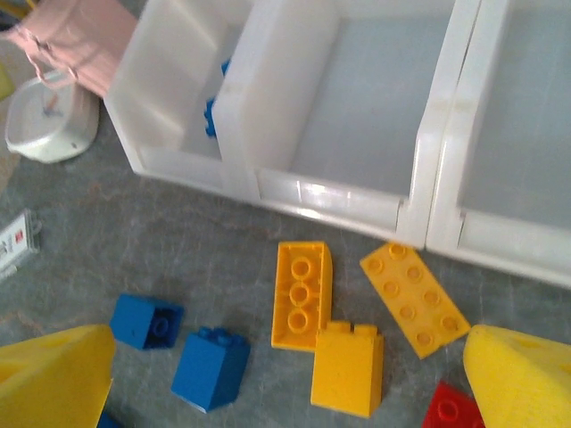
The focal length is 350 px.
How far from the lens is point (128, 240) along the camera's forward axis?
0.322 meters

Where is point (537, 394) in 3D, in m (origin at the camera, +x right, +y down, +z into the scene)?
(0.049, 0.036, 0.068)

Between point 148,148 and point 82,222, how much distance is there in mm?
143

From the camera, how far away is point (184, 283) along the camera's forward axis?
28.2cm

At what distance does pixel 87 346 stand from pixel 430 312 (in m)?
0.170

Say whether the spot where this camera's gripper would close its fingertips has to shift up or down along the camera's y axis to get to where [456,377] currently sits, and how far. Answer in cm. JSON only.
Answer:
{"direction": "down", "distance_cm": 5.6}

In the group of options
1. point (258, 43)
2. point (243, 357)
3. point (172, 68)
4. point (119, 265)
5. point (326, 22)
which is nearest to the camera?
point (258, 43)

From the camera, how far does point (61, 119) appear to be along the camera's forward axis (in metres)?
0.363

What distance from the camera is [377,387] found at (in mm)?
191

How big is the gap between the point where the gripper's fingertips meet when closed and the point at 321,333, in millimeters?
107

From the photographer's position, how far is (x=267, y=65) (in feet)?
0.696

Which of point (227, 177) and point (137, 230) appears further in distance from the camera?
point (137, 230)

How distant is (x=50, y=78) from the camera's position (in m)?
0.380

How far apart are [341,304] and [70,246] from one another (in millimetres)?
289

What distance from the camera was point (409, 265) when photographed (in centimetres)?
20.1

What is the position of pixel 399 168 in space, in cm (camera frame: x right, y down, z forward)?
(7.3, -2.8, 23.0)

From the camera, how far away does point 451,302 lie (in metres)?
0.190

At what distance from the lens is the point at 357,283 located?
0.224 metres

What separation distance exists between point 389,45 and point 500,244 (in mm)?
171

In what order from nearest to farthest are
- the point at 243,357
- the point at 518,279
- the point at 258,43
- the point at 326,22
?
the point at 518,279
the point at 258,43
the point at 243,357
the point at 326,22

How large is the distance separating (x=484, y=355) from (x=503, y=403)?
0.035 ft

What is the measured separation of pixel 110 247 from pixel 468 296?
30.3 centimetres

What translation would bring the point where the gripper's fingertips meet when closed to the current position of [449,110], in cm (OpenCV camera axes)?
(6.8, -7.9, 5.5)

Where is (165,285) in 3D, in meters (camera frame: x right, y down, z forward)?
(-0.103, 0.062, 0.289)

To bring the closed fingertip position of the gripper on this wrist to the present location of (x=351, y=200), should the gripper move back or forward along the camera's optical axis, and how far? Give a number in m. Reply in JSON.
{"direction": "forward", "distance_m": 0.103}

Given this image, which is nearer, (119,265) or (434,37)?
(434,37)
